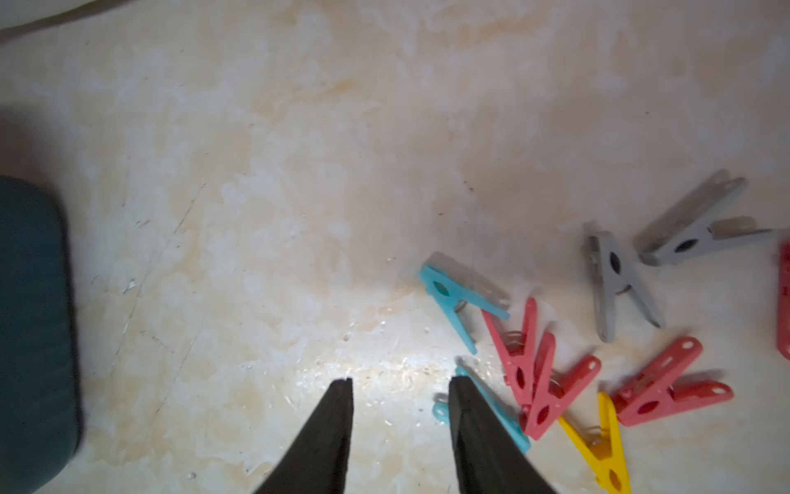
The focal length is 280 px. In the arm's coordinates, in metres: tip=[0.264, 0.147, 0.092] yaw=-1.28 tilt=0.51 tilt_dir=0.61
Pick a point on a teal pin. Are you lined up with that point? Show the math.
Teal pin: pixel (456, 299)
Where the gripper would land: (427, 331)
Gap right in the picture ≈ 0.017 m
Gap up in the picture ≈ 0.022 m
Picture right, in the arm's axes = (cos(yaw), sin(yaw)) = (cos(-1.28), sin(-1.28)) = (0.287, -0.958)
Picture up, in the arm's axes = (-sin(yaw), cos(yaw)) = (0.958, 0.287)
Move = gap right · picture right + gap up · picture up = 0.017 · (0.287, -0.958) + 0.022 · (0.958, 0.287) = (0.026, -0.010) m
Target = tip + move = (0.264, 0.147) + (0.026, -0.010) = (0.290, 0.137) m
Length of the move = √(0.026² + (-0.010)²) = 0.028 m
Lined up (within 0.02 m)? 0.028 ≥ 0.02, so no
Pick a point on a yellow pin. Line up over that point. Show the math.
Yellow pin: pixel (602, 445)
Where the gripper would land: (427, 331)
Gap right in the picture ≈ 0.100 m
Gap up in the picture ≈ -0.054 m
Picture right, in the arm's axes = (cos(yaw), sin(yaw)) = (cos(-1.28), sin(-1.28)) = (0.287, -0.958)
Picture up, in the arm's axes = (-sin(yaw), cos(yaw)) = (0.958, 0.287)
Move = gap right · picture right + gap up · picture up = 0.100 · (0.287, -0.958) + (-0.054) · (0.958, 0.287) = (-0.023, -0.111) m
Target = tip + move = (0.264, 0.147) + (-0.023, -0.111) = (0.241, 0.036) m
Length of the move = √((-0.023)² + (-0.111)²) = 0.113 m
Lined up to begin with (within 0.02 m)? 0.113 ≥ 0.02, so no
